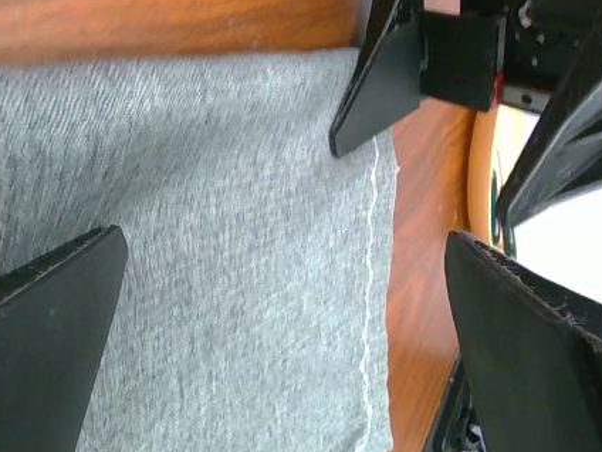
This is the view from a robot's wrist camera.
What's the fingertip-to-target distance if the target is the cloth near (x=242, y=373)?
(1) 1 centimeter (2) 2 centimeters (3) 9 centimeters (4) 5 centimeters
(3) 9 centimeters
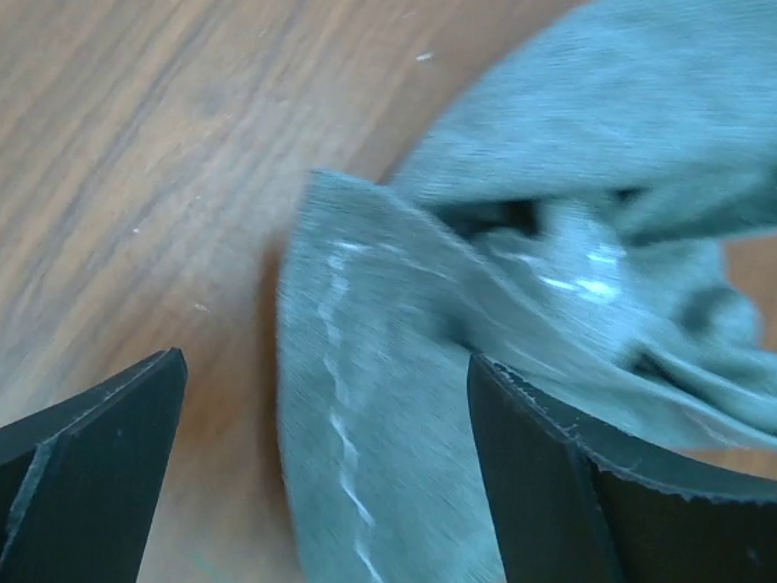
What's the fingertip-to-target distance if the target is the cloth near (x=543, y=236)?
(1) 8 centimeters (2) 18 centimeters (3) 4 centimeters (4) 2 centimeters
(1) 8 centimeters
